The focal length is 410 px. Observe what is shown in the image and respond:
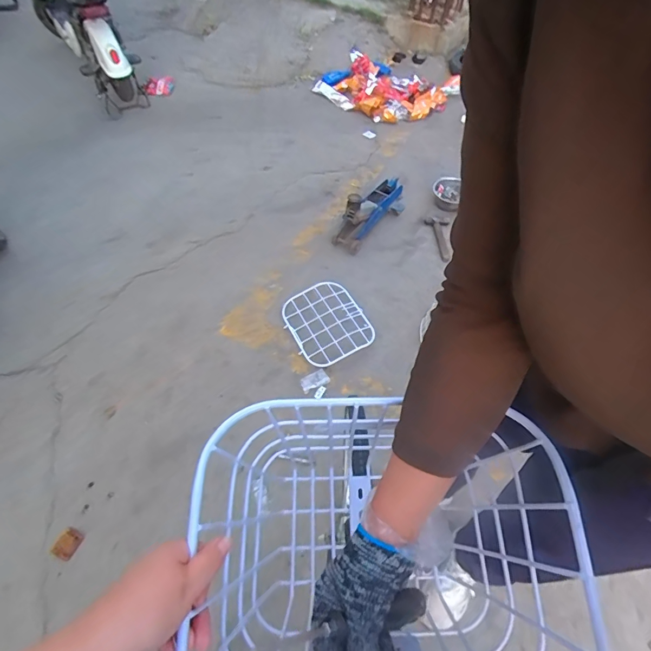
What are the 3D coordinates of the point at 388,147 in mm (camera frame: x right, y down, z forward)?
(332, -939, 2141)

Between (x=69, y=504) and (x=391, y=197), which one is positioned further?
(x=391, y=197)

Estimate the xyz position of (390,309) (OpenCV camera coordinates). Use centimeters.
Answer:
(24.7, -6.1, 155.2)

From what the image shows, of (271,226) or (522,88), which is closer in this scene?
(522,88)

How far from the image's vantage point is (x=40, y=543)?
107.8cm

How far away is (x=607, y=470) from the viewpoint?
0.36m

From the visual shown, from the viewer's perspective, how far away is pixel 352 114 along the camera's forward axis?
7.863ft

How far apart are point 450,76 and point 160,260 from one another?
6.650 ft

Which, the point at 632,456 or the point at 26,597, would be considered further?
the point at 26,597

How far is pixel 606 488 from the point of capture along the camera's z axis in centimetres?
38.2

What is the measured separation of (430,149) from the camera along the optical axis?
2058 millimetres

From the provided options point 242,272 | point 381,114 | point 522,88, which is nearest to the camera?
point 522,88

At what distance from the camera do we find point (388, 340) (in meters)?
1.47

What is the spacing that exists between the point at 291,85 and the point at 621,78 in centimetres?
277.5

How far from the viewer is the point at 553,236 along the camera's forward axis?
0.20 m

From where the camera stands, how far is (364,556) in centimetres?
36.9

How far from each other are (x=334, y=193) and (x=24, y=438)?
1.53m

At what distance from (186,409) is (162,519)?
1.082ft

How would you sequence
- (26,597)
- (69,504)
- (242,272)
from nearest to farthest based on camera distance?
(26,597)
(69,504)
(242,272)

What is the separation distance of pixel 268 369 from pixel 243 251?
23.59 inches

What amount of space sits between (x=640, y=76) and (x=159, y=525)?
4.261ft

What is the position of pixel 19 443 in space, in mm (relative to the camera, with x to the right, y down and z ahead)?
(-906, 349, 1204)

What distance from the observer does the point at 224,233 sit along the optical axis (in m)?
1.79
